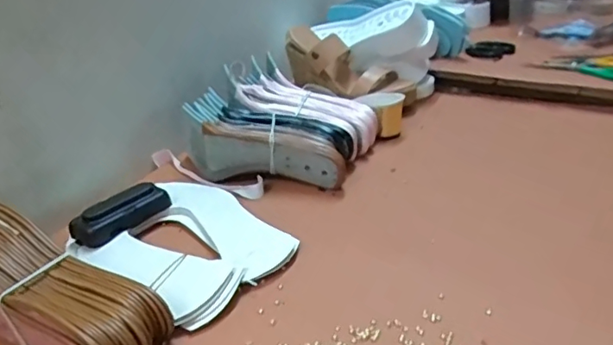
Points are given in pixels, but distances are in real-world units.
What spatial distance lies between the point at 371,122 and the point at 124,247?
0.351 m

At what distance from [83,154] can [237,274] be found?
0.281 metres

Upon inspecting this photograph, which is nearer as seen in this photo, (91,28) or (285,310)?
(285,310)

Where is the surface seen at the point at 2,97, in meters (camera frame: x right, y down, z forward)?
(-0.315, -0.078, 0.558)

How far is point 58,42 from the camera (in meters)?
0.614

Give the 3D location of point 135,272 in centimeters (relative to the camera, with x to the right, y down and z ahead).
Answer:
(-16.4, 9.7, 51.9)

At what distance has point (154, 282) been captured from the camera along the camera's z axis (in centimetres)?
50.0

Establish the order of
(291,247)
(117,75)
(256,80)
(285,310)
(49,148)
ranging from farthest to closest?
(256,80)
(117,75)
(49,148)
(291,247)
(285,310)

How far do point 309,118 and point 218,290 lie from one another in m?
0.285

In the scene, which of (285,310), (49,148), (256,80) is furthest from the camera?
(256,80)

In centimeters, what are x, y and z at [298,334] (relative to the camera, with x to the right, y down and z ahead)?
(-0.7, 13.5, 44.8)

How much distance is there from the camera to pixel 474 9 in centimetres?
106.4

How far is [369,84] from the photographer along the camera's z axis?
83.9 centimetres

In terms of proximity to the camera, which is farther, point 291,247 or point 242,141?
point 242,141

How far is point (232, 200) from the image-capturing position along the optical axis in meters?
0.614

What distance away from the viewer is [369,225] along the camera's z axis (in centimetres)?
63.7

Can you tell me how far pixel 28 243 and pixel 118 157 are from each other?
9.02 inches

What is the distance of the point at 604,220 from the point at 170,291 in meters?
0.596

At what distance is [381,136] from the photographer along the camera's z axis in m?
0.762

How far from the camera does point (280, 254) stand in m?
0.529

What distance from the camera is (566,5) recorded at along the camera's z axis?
101.3 centimetres

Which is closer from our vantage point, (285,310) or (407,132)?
(285,310)

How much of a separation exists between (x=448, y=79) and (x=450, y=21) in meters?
0.098
